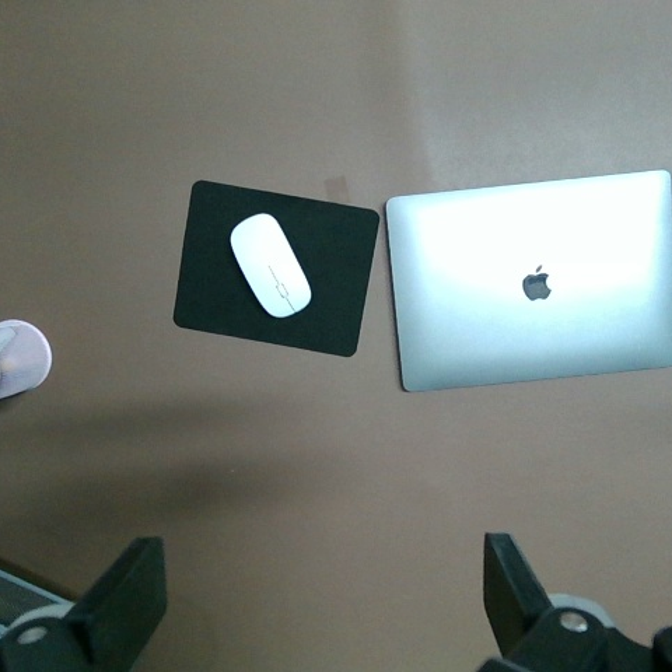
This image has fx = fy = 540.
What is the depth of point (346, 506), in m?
0.621
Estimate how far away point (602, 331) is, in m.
0.587
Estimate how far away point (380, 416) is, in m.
0.610
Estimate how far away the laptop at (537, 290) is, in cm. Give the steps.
True size ≈ 20.8 cm
Edge pixels: (526, 185), (546, 377)
Size in pixels = √((546 - 526)² + (377 - 185)²) = 193 px
Distance = focal length × true size / size in pixels = 540 × 20.8 / 193 = 58.2 cm
